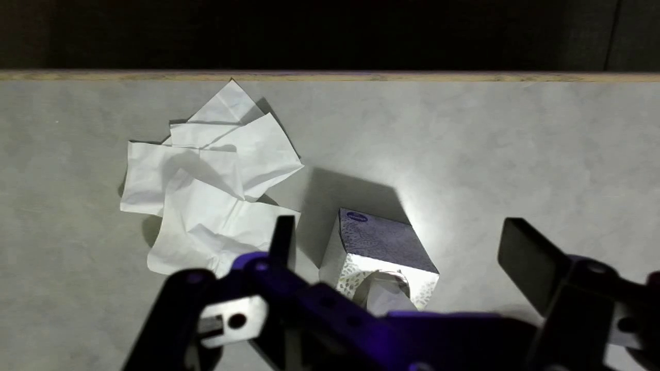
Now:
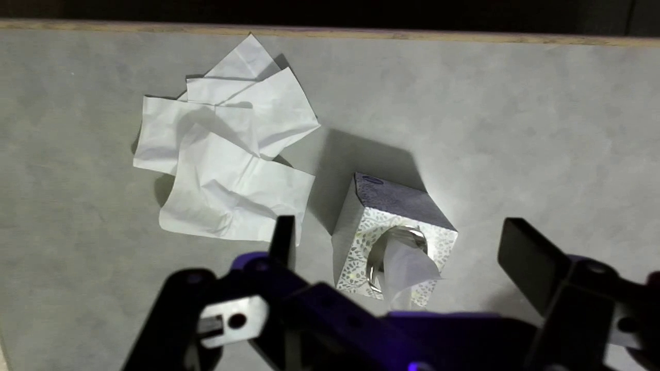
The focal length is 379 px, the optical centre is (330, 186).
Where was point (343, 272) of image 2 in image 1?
hidden
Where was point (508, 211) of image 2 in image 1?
[491, 240]
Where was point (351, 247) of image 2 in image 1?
hidden
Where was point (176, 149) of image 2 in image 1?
[162, 192]
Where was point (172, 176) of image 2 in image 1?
[159, 217]
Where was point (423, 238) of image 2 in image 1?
[405, 280]
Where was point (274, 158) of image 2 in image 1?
[259, 199]
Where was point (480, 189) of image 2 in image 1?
[463, 221]
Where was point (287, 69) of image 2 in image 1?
[269, 113]
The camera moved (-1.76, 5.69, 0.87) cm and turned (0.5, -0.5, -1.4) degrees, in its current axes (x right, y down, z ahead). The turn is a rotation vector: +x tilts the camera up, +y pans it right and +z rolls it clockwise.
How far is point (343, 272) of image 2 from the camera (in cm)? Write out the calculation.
In image 1: hidden, so can't triangulate
Depth ≈ 44.1 cm
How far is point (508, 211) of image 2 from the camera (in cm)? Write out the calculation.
In image 1: (491, 240)
Lens distortion: small
With the camera's turn undone = (491, 240) rotated by (-0.5, 0.5, 1.4) degrees = (494, 248)
Parallax in y = 248 - 211 = 37 px
Pixels from centre = 248 - 186 = 62 px
Depth = (focal length · move down - pixels from centre · move ahead) / parallax = (379 · 5.69 - 62 · 0.87) / 37 = (2156.51 - 53.94) / 37 = 2102.57 / 37 = 56.8 cm
